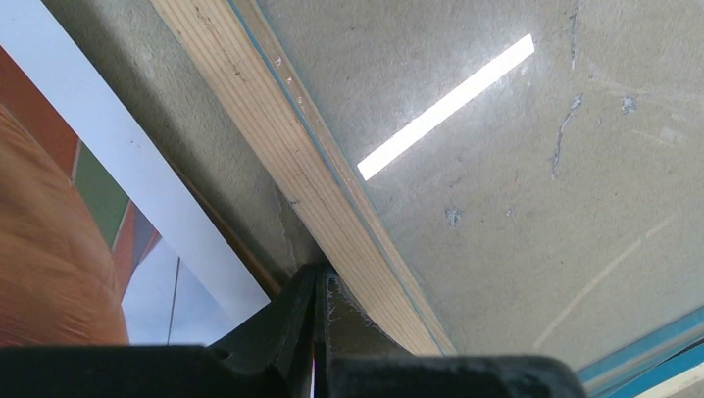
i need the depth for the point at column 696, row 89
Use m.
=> 0.151 m
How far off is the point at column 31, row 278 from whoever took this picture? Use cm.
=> 12.1 cm
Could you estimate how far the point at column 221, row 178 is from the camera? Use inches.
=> 4.9 in
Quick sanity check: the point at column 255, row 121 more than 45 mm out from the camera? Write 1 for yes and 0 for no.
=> 1
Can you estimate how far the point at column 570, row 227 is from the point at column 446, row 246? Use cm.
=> 5.3 cm
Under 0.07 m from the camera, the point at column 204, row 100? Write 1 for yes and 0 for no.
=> 0
